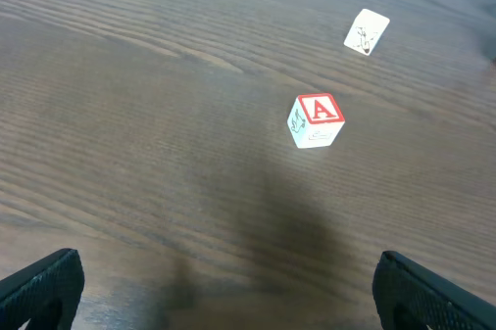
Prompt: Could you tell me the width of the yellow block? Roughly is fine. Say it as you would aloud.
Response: Thirty-one millimetres.

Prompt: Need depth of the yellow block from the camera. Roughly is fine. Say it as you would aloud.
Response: Three hundred twenty-two millimetres.

